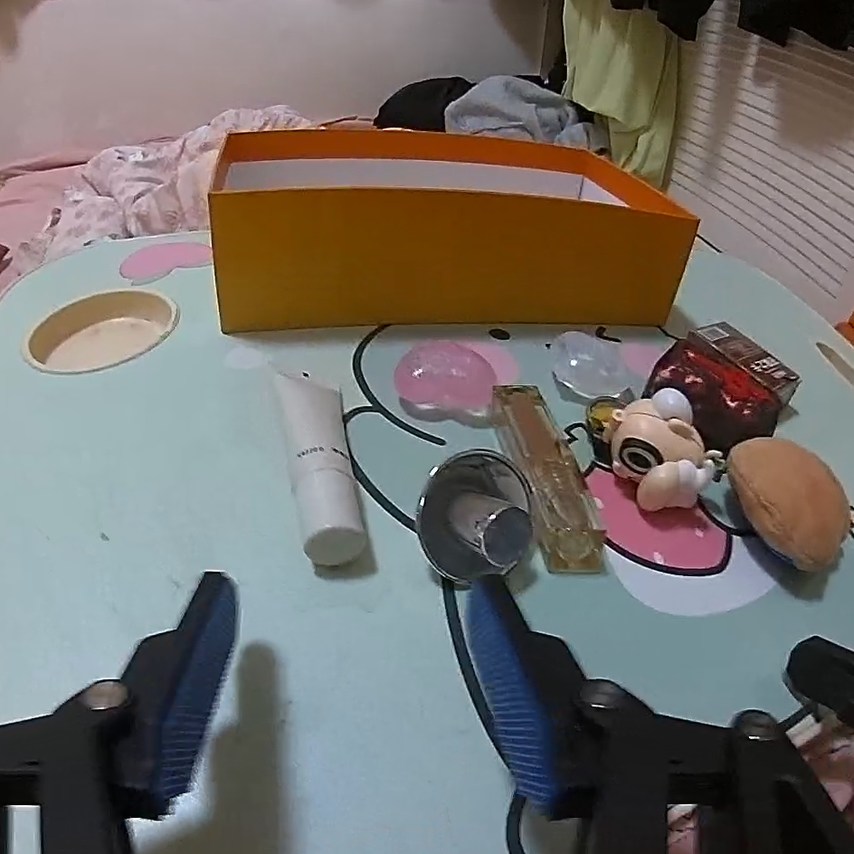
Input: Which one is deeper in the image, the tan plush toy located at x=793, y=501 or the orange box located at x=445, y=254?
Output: The orange box
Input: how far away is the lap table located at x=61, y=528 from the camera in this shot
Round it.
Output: About 16 cm
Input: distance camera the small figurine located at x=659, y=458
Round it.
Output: About 16 cm
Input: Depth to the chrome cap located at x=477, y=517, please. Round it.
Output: About 14 cm
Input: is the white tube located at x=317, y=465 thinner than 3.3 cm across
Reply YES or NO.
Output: YES
